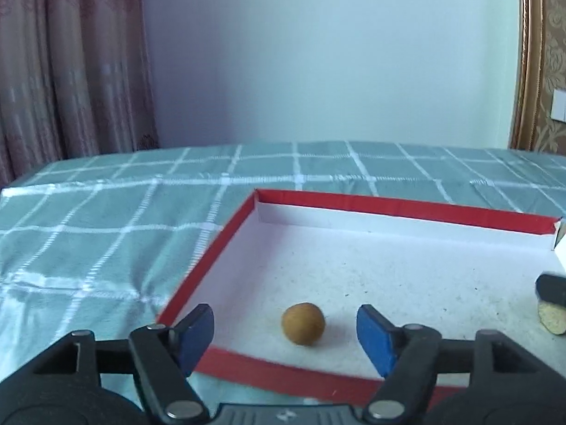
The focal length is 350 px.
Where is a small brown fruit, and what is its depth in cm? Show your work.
Position in the image: (303, 323)
Edge pixels: (281, 324), (326, 324)
Span in the image = 326 - 281 = 45 px
Real span: about 2.7 cm
Depth = focal length * real span / span in the image = 350 * 2.7 / 45 = 21.0 cm
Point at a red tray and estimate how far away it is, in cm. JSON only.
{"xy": [213, 253], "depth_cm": 24.7}
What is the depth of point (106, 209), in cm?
37.1
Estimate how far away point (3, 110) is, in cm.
58.1
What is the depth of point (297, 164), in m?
0.48
